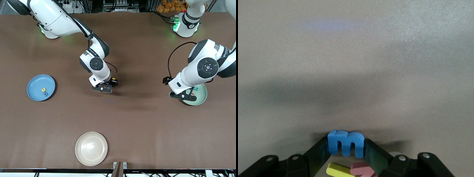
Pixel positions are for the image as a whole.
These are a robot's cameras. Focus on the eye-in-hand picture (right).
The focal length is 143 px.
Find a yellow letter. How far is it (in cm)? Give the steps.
Pixel: (339, 170)
Edge pixels: (326, 169), (350, 169)
Size in pixels = 350 - 326 = 24 px
Real size: about 2.5 cm
Distance = focal length * real size / size in pixels = 143 * 2.5 / 24 = 14.9 cm
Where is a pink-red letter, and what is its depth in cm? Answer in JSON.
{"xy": [362, 169], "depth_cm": 14.7}
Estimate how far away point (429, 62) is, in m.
0.126
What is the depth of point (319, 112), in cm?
14.6
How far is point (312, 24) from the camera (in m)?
0.129
